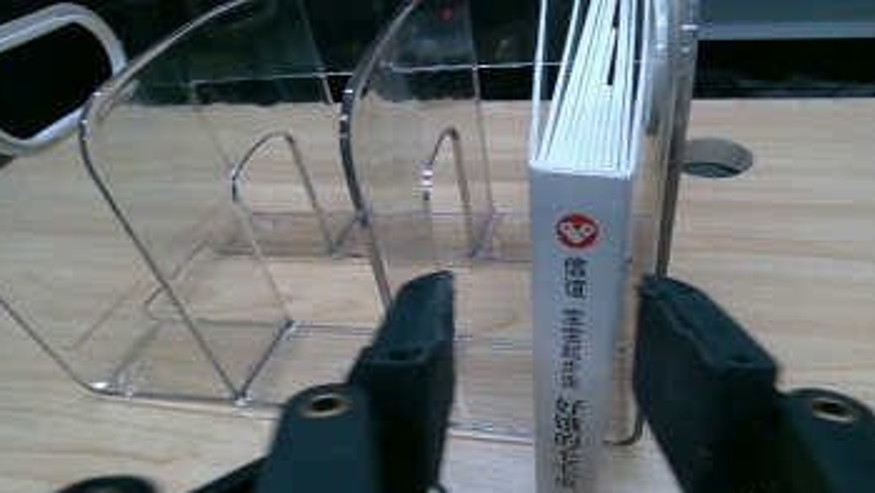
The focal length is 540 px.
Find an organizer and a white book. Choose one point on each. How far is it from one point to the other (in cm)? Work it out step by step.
Organizer: at (203, 289), depth ≈ 19.7 cm
White book: at (573, 203), depth ≈ 9.0 cm
Gap in the image plane ≈ 12.1 cm
Depth gap = 19.7 - 9.0 = 10.7 cm
Total distance = √(gap in the image plane² + depth gap²) = √(12.1² + 10.7²) = 16.2 cm
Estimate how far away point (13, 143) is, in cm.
20.1
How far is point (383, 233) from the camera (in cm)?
15.6
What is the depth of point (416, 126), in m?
0.18
